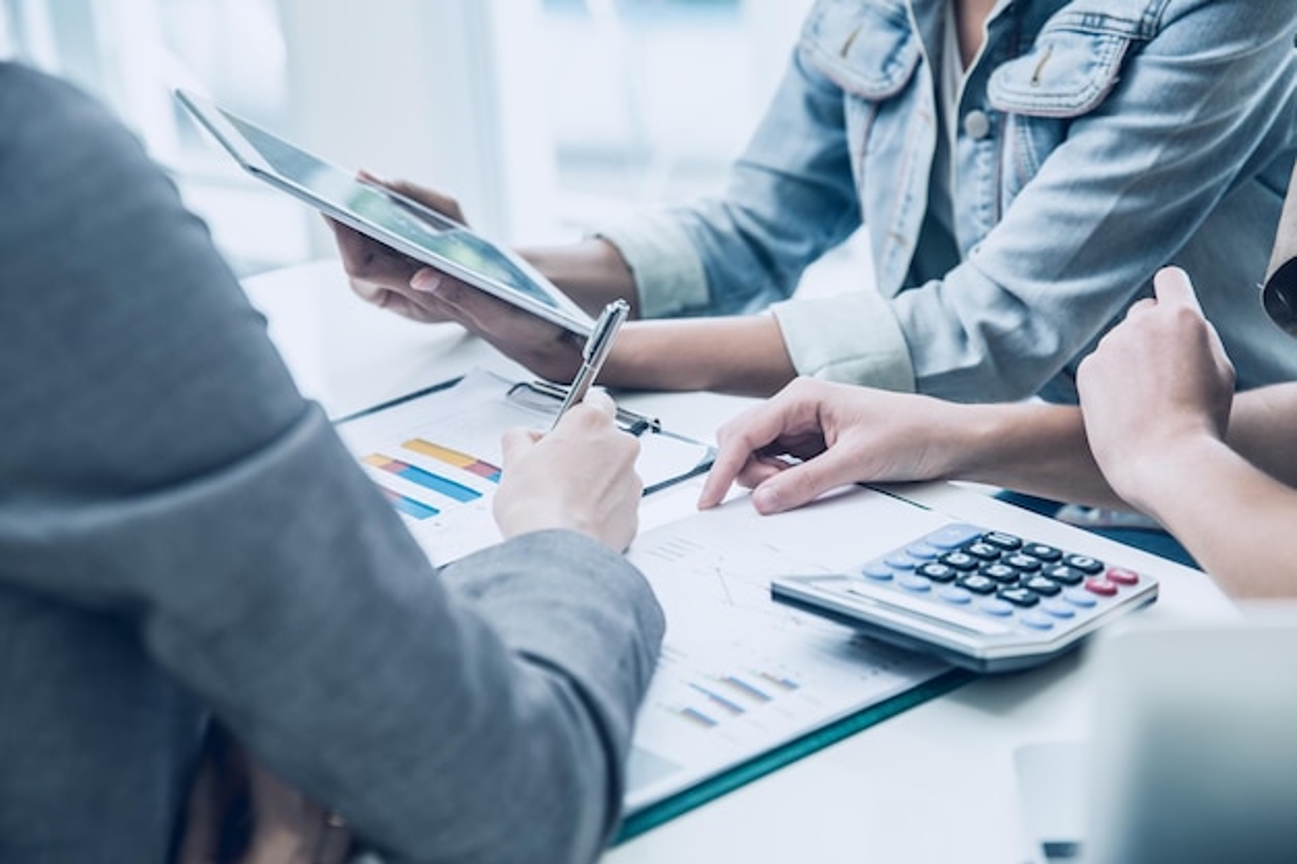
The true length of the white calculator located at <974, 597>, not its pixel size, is 156 mm.
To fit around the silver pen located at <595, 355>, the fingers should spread 12 mm.
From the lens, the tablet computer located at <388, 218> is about 1243 mm away.
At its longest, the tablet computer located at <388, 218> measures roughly 246 mm.
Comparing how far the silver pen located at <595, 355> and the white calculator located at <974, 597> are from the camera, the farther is the silver pen.
